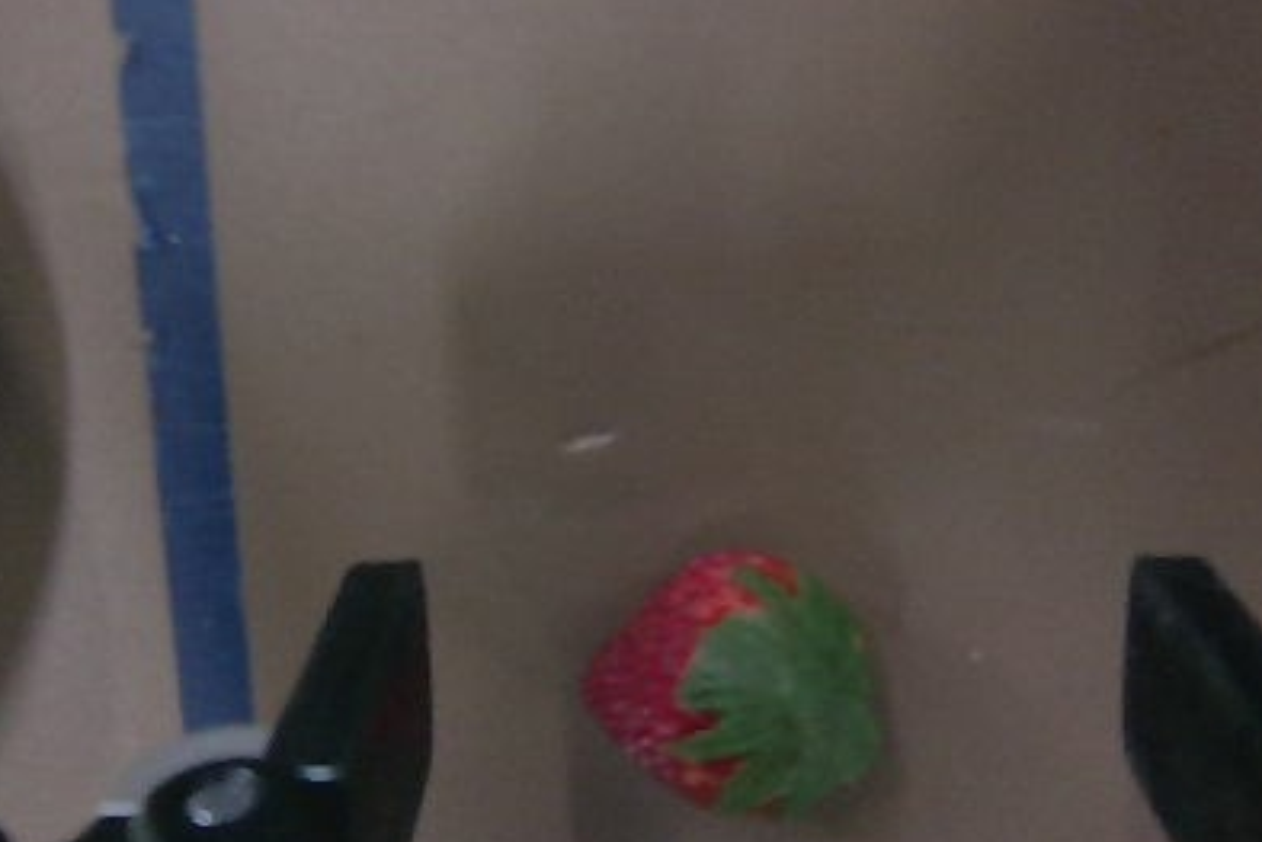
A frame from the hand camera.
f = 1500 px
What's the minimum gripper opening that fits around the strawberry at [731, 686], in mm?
Approximately 35 millimeters.
